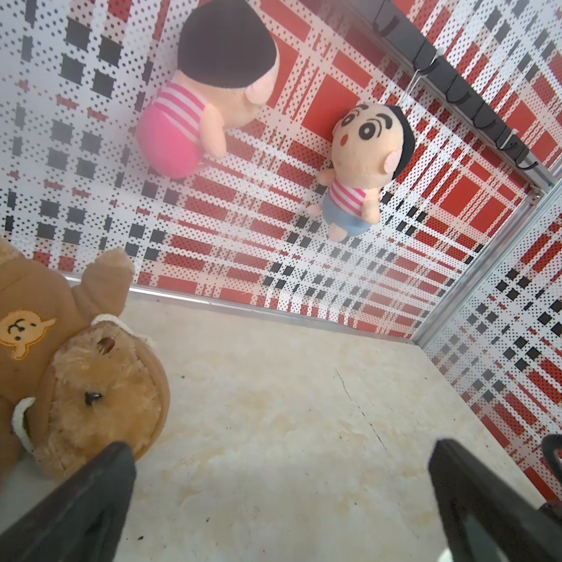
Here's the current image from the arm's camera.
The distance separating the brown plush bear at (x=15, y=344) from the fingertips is 261 mm.
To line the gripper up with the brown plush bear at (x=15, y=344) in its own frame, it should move 210 mm to the left and 69 mm down.
